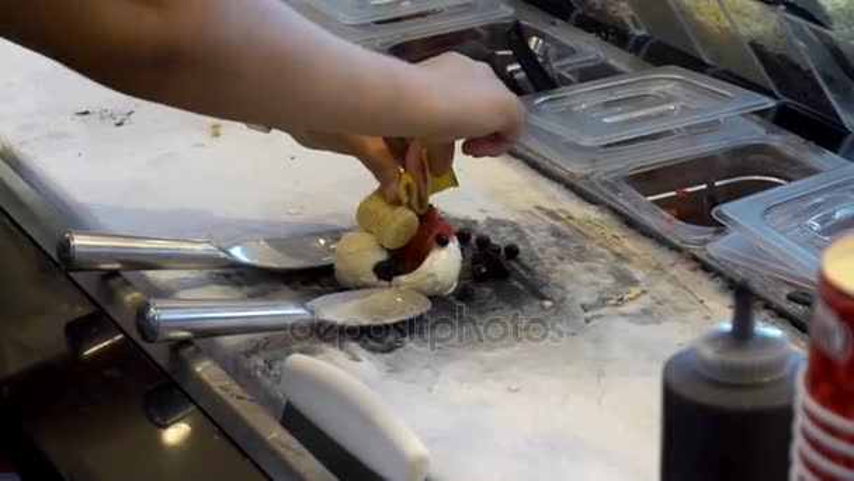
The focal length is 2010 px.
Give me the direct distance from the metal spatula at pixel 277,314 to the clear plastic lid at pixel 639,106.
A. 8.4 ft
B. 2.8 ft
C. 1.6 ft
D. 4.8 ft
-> C
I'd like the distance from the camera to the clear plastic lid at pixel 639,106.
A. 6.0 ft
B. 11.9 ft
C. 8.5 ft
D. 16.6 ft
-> A
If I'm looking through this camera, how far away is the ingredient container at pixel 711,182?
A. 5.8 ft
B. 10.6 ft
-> A
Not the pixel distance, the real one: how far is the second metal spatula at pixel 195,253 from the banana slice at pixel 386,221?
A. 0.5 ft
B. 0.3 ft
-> A
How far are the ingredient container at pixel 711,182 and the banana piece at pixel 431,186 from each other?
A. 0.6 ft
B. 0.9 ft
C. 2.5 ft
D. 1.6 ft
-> B
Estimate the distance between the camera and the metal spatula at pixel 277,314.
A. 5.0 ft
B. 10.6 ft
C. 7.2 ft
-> A
